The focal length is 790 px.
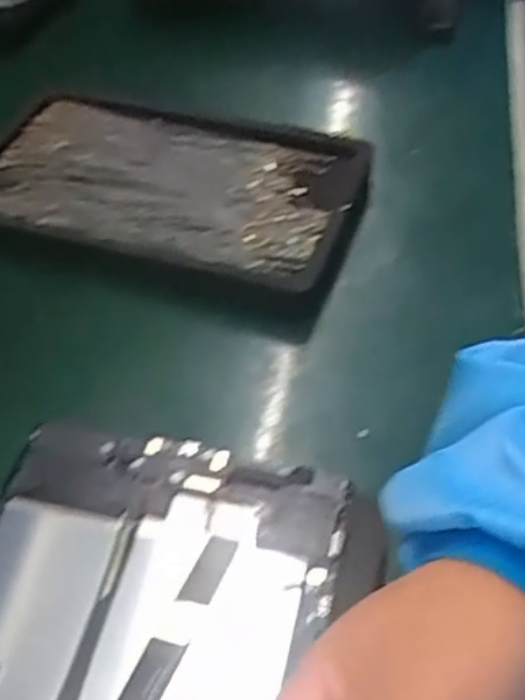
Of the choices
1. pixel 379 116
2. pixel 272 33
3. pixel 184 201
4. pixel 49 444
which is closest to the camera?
pixel 49 444

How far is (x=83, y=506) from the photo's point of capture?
33.2 cm

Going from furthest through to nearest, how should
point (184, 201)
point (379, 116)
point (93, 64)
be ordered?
point (93, 64) > point (379, 116) > point (184, 201)

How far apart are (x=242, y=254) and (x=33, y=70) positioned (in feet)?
1.285

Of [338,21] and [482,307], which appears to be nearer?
[482,307]

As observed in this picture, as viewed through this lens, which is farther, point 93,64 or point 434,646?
point 93,64

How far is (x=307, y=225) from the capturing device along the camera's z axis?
18.84 inches

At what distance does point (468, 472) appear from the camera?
0.265m

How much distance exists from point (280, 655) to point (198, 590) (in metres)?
0.042

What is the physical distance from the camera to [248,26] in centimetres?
65.0

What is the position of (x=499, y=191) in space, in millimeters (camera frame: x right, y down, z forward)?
(158, -105, 550)

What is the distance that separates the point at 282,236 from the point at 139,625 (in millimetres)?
255

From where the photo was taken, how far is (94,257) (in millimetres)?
450

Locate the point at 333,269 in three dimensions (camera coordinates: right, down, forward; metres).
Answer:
(0.040, -0.045, 0.459)

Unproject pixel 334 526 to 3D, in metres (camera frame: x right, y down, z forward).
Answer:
(0.030, 0.073, 0.325)

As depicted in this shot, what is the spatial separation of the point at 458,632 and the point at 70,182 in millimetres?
383

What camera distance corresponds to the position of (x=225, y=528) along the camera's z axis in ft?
1.066

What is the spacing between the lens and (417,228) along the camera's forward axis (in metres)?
0.503

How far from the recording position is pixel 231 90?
672 millimetres

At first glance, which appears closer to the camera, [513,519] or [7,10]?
[513,519]

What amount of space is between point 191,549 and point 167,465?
41 mm

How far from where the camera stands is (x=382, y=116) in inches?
23.17

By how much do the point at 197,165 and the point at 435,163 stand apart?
166mm
